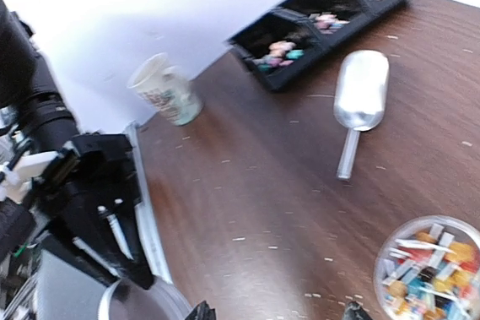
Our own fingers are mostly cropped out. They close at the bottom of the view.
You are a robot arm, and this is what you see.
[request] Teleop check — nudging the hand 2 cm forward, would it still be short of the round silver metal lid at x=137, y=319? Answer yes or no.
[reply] Yes
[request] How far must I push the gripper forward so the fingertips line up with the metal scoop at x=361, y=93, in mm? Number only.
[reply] 288
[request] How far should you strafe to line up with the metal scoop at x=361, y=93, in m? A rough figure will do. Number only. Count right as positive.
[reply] 0.11
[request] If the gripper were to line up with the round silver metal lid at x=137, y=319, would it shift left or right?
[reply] left
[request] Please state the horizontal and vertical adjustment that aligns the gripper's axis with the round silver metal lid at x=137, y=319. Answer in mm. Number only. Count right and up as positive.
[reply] (-92, -72)
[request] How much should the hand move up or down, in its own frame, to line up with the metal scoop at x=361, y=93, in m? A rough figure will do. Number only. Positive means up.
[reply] 0.03
